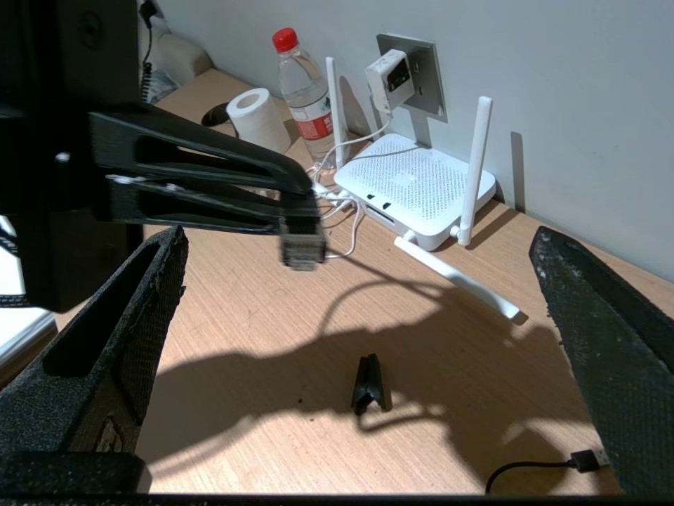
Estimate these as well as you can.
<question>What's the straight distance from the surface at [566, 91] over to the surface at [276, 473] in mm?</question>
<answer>Straight line: 437 mm.</answer>
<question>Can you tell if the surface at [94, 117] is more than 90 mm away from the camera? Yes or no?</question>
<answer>Yes</answer>
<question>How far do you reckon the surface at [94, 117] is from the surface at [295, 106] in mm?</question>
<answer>That's roughly 532 mm.</answer>
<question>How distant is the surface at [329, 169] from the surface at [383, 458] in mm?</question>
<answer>roughly 436 mm</answer>
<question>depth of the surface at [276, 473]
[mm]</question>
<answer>Estimated at 438 mm.</answer>
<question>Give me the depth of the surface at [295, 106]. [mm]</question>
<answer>About 651 mm.</answer>
